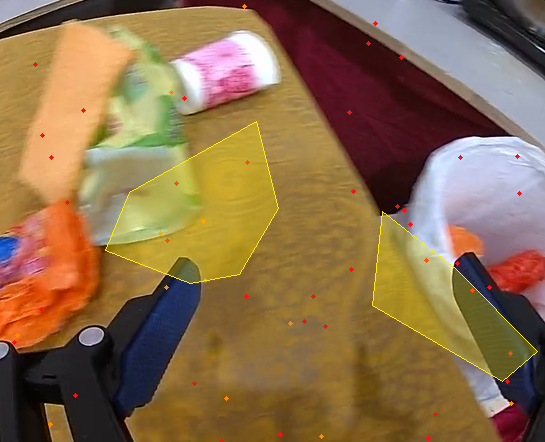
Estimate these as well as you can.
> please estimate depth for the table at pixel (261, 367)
Around 0.225 m
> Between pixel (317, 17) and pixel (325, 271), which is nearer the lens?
Pixel (325, 271)
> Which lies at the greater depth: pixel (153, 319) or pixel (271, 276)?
Pixel (271, 276)
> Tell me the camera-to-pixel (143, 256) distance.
Around 0.253 m
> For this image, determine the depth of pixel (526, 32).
Around 0.445 m
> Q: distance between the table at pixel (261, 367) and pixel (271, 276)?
Around 0.066 m
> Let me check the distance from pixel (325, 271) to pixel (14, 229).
Around 0.231 m
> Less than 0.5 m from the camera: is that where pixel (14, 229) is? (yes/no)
Yes
